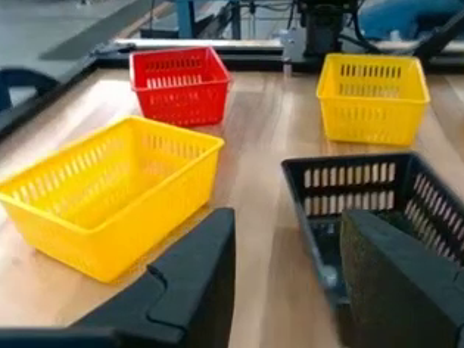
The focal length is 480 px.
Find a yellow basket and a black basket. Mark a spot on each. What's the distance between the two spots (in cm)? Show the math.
Yellow basket: at (97, 202), depth ≈ 42.7 cm
Black basket: at (386, 183), depth ≈ 39.5 cm
Offset across the image ≈ 25.0 cm
Depth offset = 42.7 - 39.5 = 3.2 cm
Straight-line distance = √(offset across the image² + depth offset²) = √(25.0² + 3.2²) = 25.2 cm
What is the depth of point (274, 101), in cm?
64.9
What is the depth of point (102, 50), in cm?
82.5
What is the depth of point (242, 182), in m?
0.462
